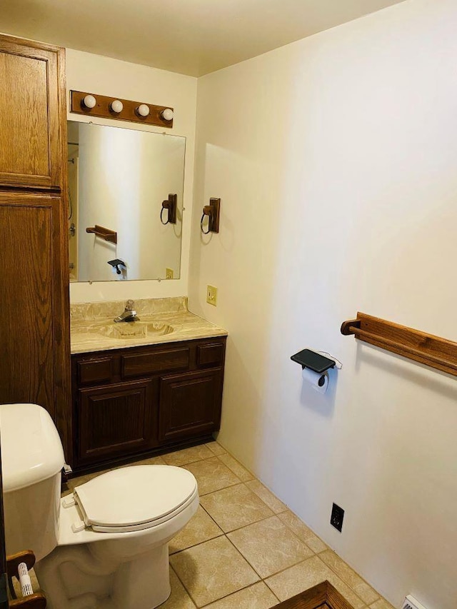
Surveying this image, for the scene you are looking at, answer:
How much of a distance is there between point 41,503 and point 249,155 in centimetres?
187

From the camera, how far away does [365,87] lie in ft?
5.64

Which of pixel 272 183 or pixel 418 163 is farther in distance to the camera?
pixel 272 183

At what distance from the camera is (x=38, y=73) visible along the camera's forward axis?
1.81 m

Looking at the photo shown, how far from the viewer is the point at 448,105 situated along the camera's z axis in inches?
57.0

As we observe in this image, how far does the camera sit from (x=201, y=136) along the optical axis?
2.79 meters

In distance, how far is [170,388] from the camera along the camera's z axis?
8.44 ft

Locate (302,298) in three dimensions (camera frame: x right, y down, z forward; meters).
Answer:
(0.35, -0.03, 2.10)

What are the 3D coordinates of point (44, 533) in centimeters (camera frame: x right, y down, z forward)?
(-58, 72, 140)

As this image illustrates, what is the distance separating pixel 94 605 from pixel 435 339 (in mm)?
1586

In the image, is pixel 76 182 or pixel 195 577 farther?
pixel 76 182

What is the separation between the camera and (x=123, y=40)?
2.16m

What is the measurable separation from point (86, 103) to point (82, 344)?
52.0 inches

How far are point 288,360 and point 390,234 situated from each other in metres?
0.84

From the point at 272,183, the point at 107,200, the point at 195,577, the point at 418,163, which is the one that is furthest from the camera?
the point at 107,200

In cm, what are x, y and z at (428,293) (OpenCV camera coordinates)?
(70, -4, 155)

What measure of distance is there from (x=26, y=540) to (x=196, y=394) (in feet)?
4.60

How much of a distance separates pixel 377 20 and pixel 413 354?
1.23 metres

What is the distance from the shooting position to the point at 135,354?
240 centimetres

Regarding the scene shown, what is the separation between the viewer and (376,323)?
5.69ft

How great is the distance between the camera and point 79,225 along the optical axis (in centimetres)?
259

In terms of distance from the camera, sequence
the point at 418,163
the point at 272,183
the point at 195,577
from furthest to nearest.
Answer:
1. the point at 272,183
2. the point at 195,577
3. the point at 418,163
